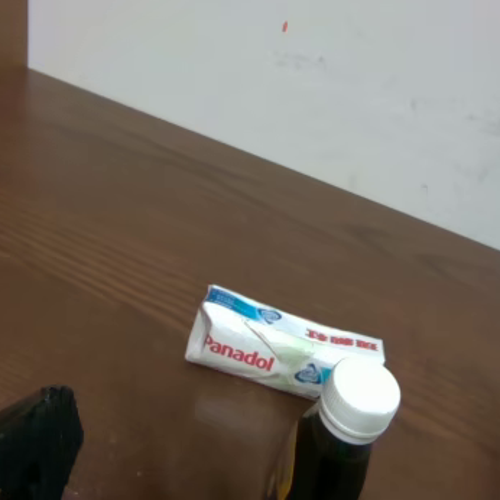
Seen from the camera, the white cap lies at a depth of 0.183 m.
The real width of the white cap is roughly 0.028 m.
